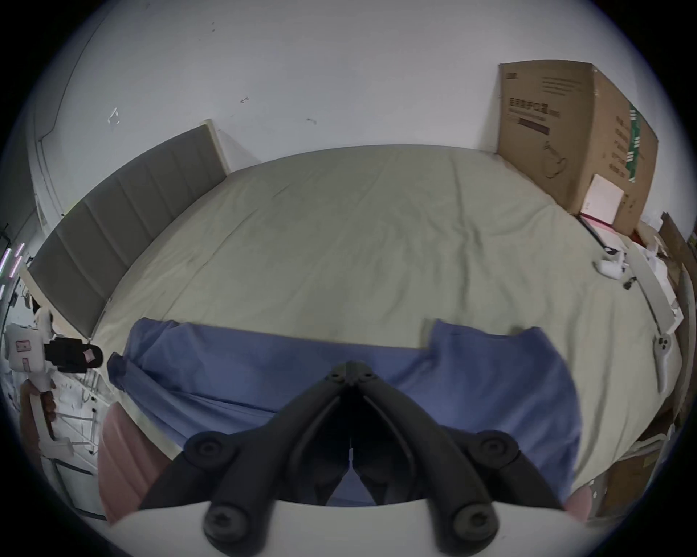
<question>the depth at the spot at column 255, row 375, in centimeters?</question>
<answer>19 cm</answer>
<question>Along the viewing direction, how far away is the spot at column 333, row 386, in centimeters?</question>
<answer>8 cm</answer>
<question>Report the point-to-point distance between the spot at column 265, row 307 and the spot at column 239, row 425. Use centimeters.</question>
<answer>16 cm</answer>
<question>Estimate the true distance between the spot at column 214, row 428 and the spot at column 194, row 422. Use centimeters.</question>
<answer>3 cm</answer>
<question>Is the spot at column 348, row 208 at less than 20 cm from the camera?</question>
<answer>nope</answer>
<question>Now find how far the spot at column 348, row 208 is from the spot at column 255, row 375. Use centimeters.</question>
<answer>35 cm</answer>
<question>Distance of the spot at column 214, row 428 from camera < 30 cm?</question>
<answer>yep</answer>
